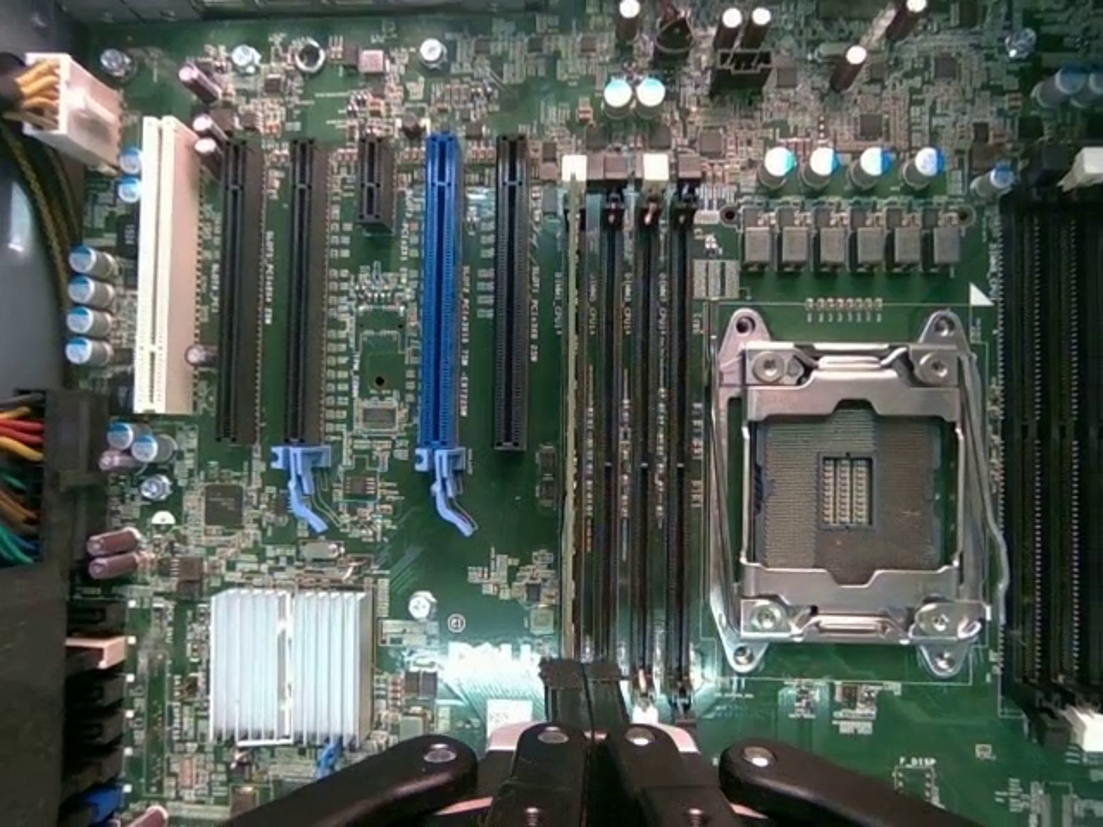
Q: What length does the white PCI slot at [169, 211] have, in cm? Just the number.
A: 8.6
